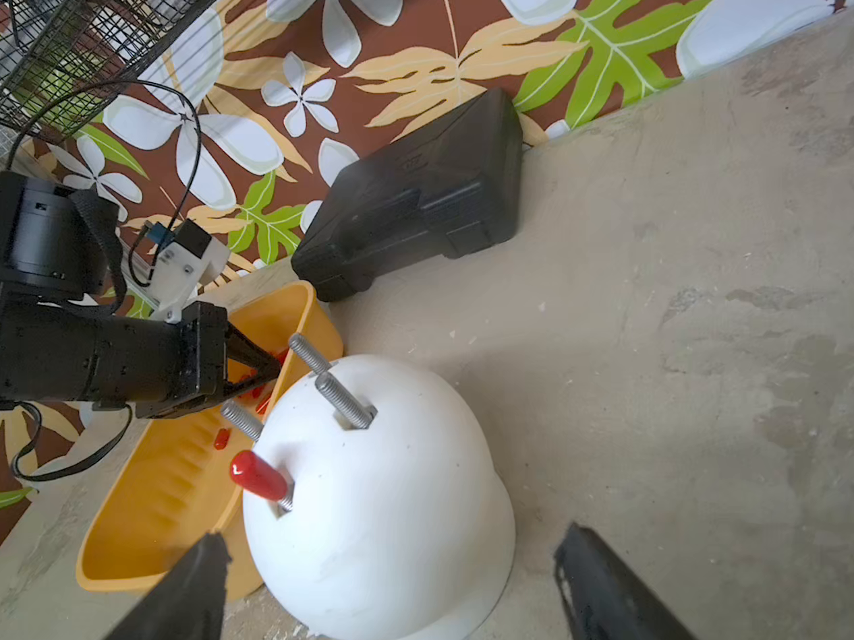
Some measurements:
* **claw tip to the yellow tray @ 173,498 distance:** 36 cm.
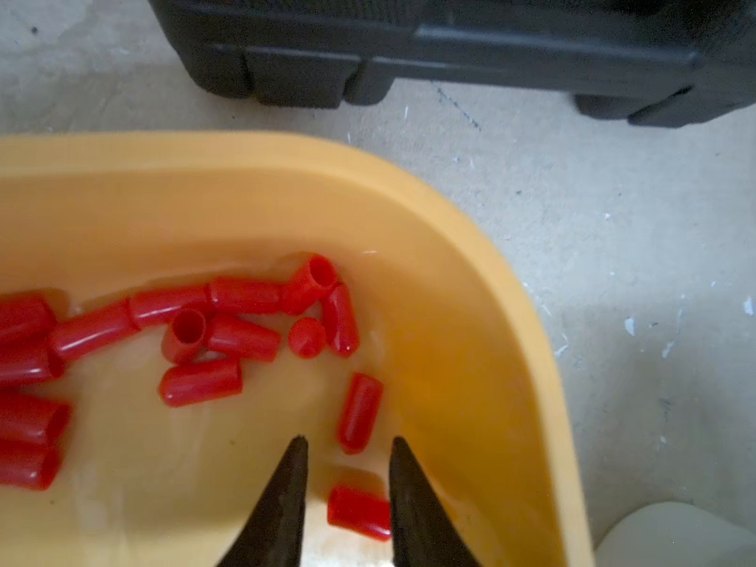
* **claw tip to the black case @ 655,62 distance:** 15 cm.
